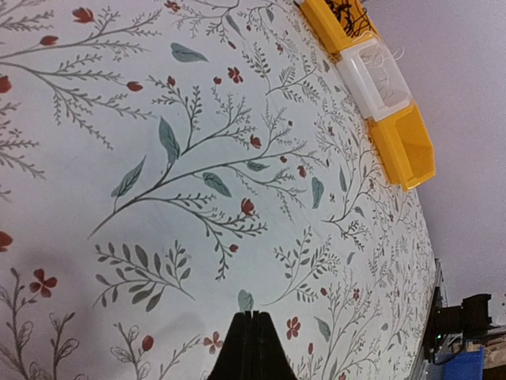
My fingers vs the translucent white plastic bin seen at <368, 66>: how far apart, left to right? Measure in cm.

About 19.4 cm to the right.

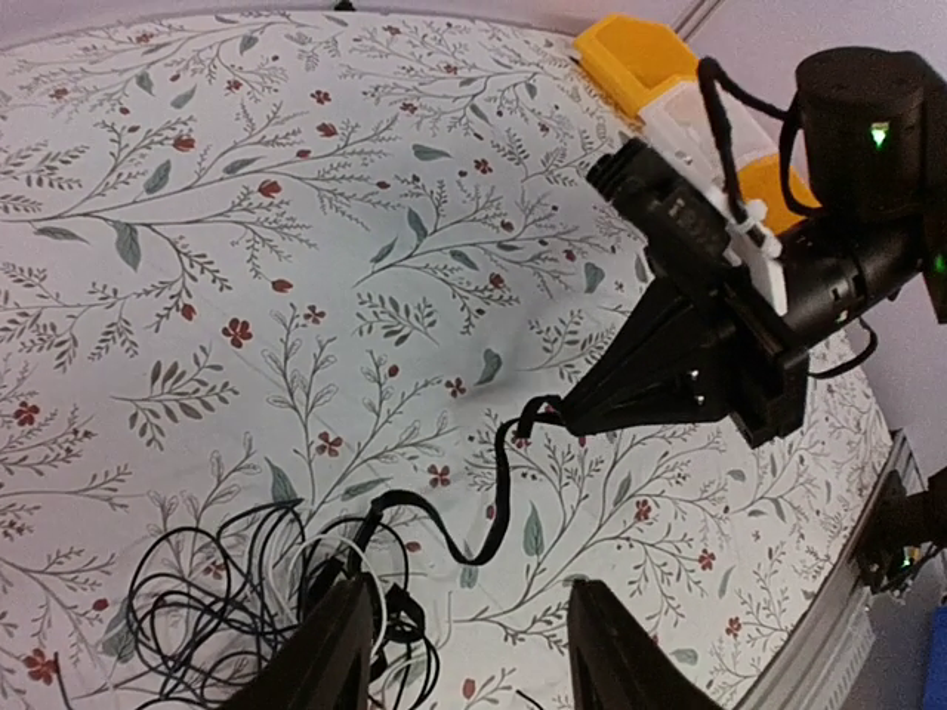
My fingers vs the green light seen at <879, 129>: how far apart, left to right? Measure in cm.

About 15.7 cm to the right.

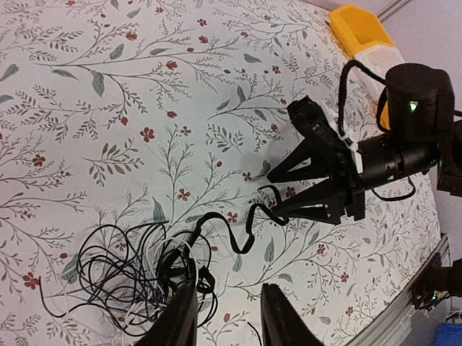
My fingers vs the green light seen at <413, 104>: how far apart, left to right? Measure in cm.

About 16.3 cm to the right.

